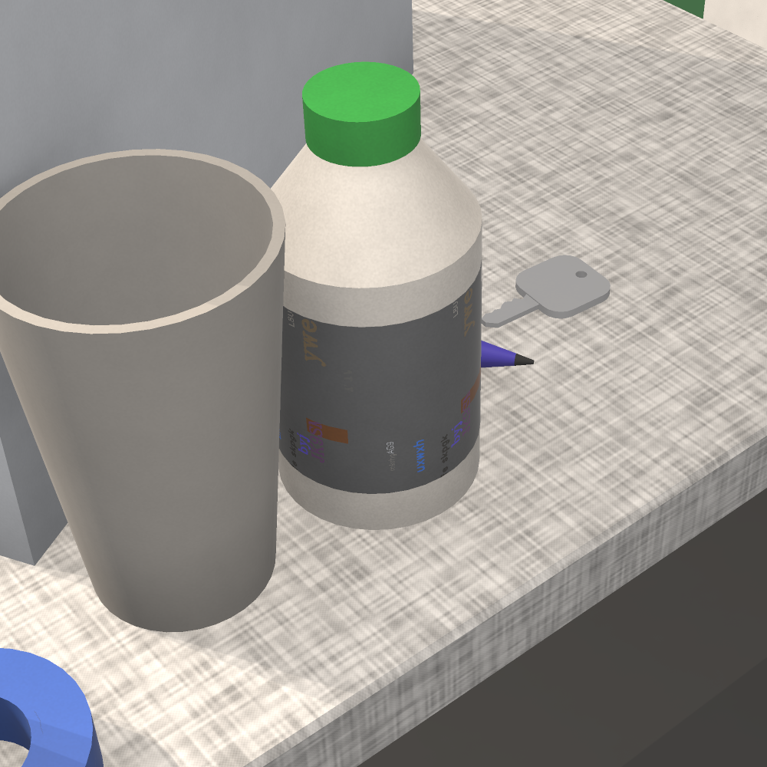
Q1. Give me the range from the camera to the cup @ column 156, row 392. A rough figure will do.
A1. 0.35 meters

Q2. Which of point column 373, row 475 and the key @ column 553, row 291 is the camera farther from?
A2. the key @ column 553, row 291

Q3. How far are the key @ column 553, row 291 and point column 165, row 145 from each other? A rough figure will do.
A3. 0.15 meters

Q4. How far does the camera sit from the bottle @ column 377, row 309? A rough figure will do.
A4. 0.40 meters

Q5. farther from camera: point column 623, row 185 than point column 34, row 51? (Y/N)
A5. Y

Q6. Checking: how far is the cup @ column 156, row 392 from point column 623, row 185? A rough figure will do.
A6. 0.28 meters

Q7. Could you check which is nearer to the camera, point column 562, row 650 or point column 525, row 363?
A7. point column 525, row 363

